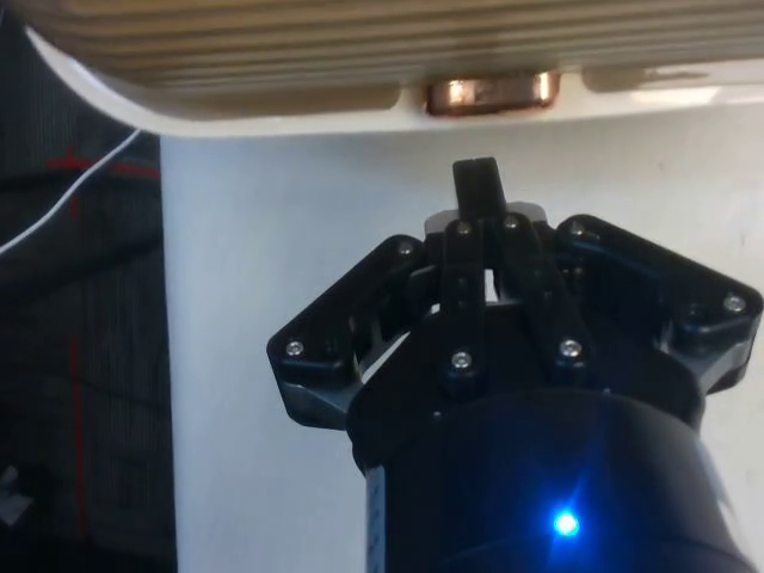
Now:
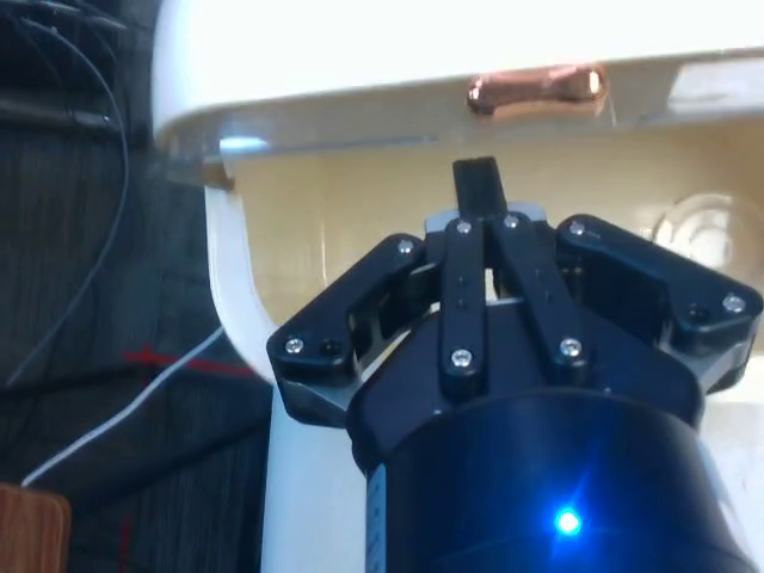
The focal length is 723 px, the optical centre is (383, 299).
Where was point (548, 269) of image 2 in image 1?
moved
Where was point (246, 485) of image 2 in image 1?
hidden
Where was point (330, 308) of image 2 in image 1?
moved
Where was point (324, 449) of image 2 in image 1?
[230, 228]
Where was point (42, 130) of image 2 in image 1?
out of view
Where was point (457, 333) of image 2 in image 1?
moved
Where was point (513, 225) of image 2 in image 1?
moved
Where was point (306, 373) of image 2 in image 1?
moved
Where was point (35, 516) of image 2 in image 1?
out of view
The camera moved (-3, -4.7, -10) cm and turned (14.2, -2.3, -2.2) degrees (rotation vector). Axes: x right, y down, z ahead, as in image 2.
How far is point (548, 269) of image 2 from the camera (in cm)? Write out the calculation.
In image 1: it moved, so can't triangulate
Depth ~ 16.1 cm
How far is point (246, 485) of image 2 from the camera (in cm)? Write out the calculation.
In image 1: hidden, so can't triangulate
Depth ~ 135.6 cm
